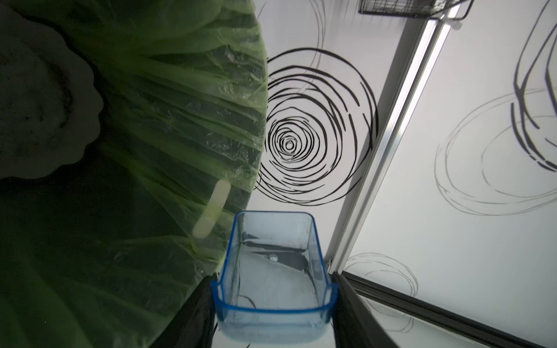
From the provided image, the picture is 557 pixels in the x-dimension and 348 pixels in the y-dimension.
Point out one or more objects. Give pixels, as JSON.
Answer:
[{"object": "clear blue tray", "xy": [273, 311]}]

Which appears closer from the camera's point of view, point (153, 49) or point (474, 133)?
point (153, 49)

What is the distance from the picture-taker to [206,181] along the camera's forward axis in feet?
0.682

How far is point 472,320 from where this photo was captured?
0.468 meters

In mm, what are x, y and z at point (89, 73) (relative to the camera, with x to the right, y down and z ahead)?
(-200, -102, 212)

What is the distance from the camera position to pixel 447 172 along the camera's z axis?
34.9 centimetres

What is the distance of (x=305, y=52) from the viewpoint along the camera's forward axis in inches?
13.60

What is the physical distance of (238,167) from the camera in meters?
0.208

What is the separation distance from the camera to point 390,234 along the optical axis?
17.38 inches

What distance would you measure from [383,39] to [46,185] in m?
0.458

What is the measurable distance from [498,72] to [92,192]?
0.529m

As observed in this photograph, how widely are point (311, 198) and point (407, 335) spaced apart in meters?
0.371

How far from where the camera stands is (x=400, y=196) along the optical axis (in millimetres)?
395

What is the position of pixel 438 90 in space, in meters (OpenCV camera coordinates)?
(0.257, -0.120, 0.302)

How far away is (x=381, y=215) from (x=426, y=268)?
0.557ft

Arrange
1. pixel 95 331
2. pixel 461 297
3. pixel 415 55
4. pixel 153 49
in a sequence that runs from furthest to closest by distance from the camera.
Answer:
pixel 461 297 > pixel 415 55 > pixel 153 49 > pixel 95 331

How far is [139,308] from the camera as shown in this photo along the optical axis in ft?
0.377

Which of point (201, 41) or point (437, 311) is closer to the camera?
point (201, 41)
